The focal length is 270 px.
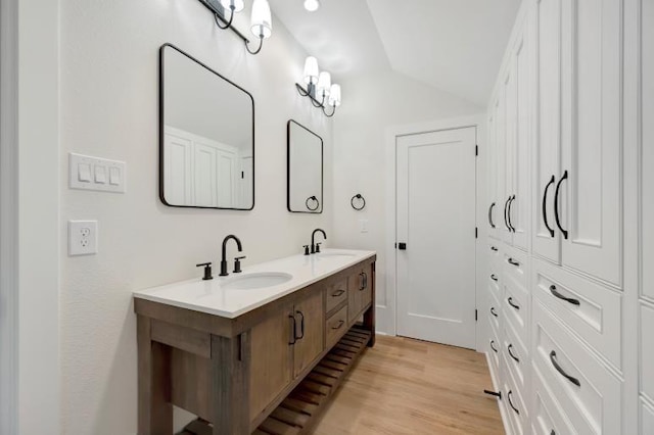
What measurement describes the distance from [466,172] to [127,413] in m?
2.79

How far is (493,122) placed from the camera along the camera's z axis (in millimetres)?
2121

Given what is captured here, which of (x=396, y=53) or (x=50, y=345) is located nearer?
(x=50, y=345)

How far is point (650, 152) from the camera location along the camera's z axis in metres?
0.50

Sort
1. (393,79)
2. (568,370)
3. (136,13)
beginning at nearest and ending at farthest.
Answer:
(568,370) → (136,13) → (393,79)

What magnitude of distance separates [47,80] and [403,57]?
7.60 feet

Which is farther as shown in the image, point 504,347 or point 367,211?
point 367,211

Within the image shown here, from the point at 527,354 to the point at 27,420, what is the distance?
179 cm

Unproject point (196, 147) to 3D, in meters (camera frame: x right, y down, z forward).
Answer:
(-0.68, -0.37, 1.44)

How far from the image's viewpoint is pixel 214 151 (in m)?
1.54

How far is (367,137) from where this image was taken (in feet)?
9.47

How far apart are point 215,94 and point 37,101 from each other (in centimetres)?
81

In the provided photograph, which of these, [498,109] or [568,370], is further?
[498,109]

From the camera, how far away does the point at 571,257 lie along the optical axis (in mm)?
789

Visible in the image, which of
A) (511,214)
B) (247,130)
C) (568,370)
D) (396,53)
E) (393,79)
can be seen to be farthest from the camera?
(393,79)

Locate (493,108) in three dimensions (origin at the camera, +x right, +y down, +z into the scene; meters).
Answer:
(1.28, -0.84, 2.12)

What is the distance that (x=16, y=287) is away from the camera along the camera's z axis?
0.82 metres

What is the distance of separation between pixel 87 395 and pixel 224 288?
58 centimetres

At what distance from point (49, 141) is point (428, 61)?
2374 millimetres

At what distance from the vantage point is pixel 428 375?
6.86 feet

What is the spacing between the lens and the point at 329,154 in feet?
9.75

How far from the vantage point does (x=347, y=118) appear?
2.97 meters

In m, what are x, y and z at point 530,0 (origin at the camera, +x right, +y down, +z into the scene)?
(0.87, -0.93, 1.17)
